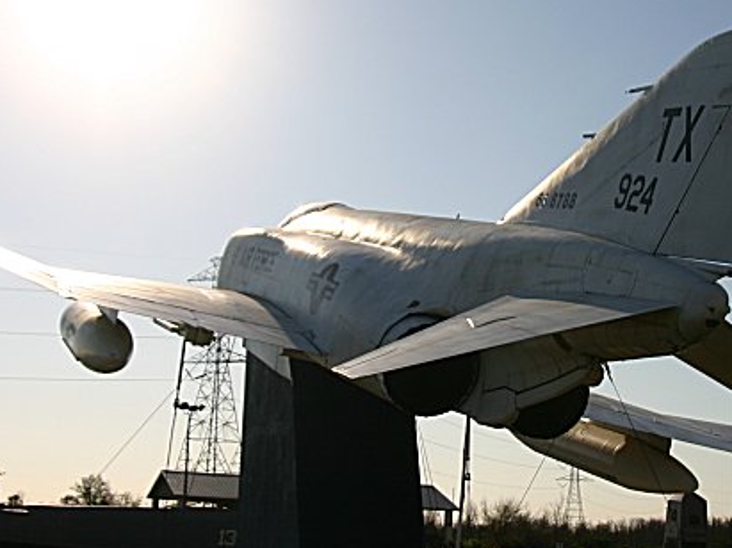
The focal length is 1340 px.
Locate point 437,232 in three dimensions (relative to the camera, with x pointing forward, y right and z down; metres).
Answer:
(14.36, 0.77, -0.45)

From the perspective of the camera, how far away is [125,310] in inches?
642

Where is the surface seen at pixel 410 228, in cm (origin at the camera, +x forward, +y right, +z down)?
(1514, 51, -51)

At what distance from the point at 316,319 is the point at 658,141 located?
16.7 ft

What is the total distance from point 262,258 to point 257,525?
363 cm

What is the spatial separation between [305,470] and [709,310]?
673 cm

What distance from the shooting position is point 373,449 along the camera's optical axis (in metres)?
16.0

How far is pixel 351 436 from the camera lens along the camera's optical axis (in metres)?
15.9

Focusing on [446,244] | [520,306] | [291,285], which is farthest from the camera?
[291,285]

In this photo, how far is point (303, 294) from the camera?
16299mm

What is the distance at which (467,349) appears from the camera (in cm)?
1028

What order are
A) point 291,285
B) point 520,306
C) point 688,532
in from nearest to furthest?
point 520,306 < point 291,285 < point 688,532

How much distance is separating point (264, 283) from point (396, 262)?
373cm

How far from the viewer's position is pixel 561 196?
13058 mm

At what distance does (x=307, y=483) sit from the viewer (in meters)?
15.9

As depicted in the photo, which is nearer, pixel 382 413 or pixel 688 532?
pixel 382 413

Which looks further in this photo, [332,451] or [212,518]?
[212,518]

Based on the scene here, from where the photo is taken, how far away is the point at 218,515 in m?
38.5

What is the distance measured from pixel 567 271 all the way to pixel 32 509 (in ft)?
97.9

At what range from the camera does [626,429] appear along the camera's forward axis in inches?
627

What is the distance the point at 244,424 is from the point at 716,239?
8.33 m

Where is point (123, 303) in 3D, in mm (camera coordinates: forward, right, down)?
(16698, -2971, 359)

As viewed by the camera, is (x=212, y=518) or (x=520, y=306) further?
(x=212, y=518)
